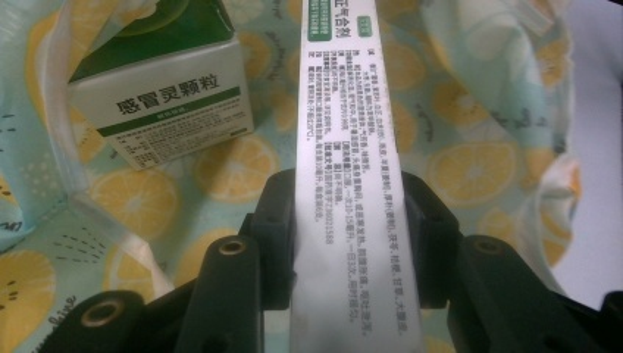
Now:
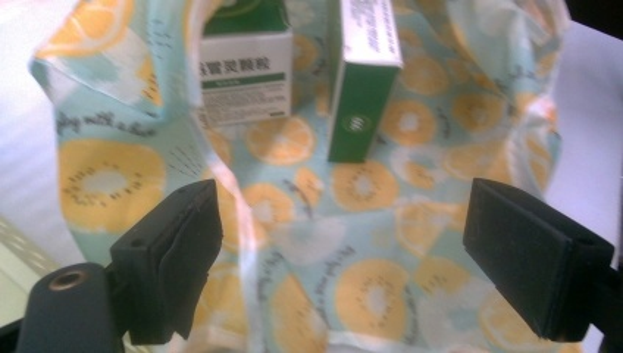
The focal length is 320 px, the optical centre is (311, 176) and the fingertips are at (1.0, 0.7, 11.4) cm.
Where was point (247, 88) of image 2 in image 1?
[196, 114]
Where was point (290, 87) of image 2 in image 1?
[247, 100]
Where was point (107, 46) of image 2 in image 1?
out of view
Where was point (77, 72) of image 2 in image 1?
out of view
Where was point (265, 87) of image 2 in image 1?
[218, 107]
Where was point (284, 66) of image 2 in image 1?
[236, 79]
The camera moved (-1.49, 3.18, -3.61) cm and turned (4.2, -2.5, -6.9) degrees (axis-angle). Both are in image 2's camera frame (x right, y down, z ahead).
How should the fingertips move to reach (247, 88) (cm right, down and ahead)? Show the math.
Same point in image 1: (196, 114)
Lens distortion: small
Corrected for the turn = (196, 114) rotated by (-4.2, 2.5, 6.9) degrees = (219, 127)
Parallax in y = 127 − 88 = 39 px
Pixels from centre = 127 − 176 = -49 px
Depth = (focal length × move down − pixels from centre × move ahead) ÷ parallax = (320 × 3.18 − (-49) × (-3.61)) ÷ 39 = (1017.6 − 176.89) ÷ 39 = 840.71 ÷ 39 = 21.6 cm
Right of the camera = (x − centre x) × depth ÷ focal length = (247 − 311) × 21.6 ÷ 320 = -4.3 cm
Down from the camera = (y − centre y) × depth ÷ focal length = (88 − 176) × 21.6 ÷ 320 = -5.9 cm
From the fingertips = (right, down, depth) − fingertips = (-4.3, -5.9, 21.6) − (1.0, 0.7, 11.4) = (-5.3, -6.6, 10.2) cm
If I closed now, would that point be between the fingertips? no
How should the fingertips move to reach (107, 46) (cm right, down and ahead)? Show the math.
Same point in image 1: out of view, so can't triangulate
Estimated depth ≈ 14.1 cm
Right of the camera = (x − centre x) × depth ÷ focal length = (107 − 311) × 14.1 ÷ 320 = -9.0 cm
Down from the camera = (y − centre y) × depth ÷ focal length = (46 − 176) × 14.1 ÷ 320 = -5.7 cm
From the fingertips = (right, down, depth) − fingertips = (-9.0, -5.7, 14.1) − (1.0, 0.7, 11.4) = (-10.0, -6.4, 2.7) cm
If I closed now, would that point be between the fingertips? no
